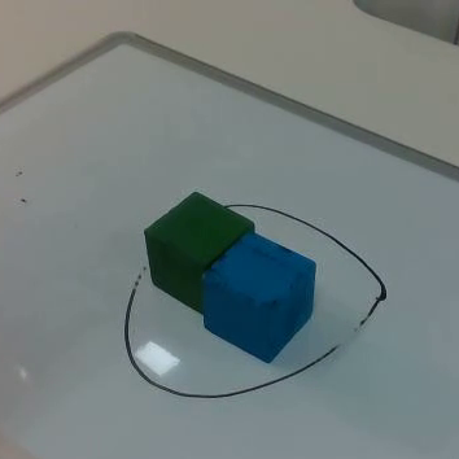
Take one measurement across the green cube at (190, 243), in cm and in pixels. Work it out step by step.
True size ≈ 6.5 cm
Edge pixels: (162, 288), (216, 203)
Size in the image = √((216 - 162)² + (288 - 203)²) = 101 px
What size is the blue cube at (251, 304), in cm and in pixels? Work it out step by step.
True size ≈ 6.5 cm
Edge pixels: (233, 342), (281, 247)
Size in the image = √((281 - 233)² + (342 - 247)²) = 106 px
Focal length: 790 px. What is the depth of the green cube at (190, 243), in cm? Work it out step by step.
Distance from the camera = focal length · true size / size in the image = 790 · 6.5 / 101 = 50.8 cm
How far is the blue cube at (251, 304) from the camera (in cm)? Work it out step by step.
Distance from the camera = focal length · true size / size in the image = 790 · 6.5 / 106 = 48.4 cm
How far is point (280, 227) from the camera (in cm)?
56.8
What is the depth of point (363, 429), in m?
0.454
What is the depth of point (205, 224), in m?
0.491
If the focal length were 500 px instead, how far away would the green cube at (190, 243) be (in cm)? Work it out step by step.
Distance from the camera = focal length · true size / size in the image = 500 · 6.5 / 101 = 32.2 cm
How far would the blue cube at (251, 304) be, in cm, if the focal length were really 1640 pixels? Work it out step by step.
Distance from the camera = focal length · true size / size in the image = 1640 · 6.5 / 106 = 100.6 cm
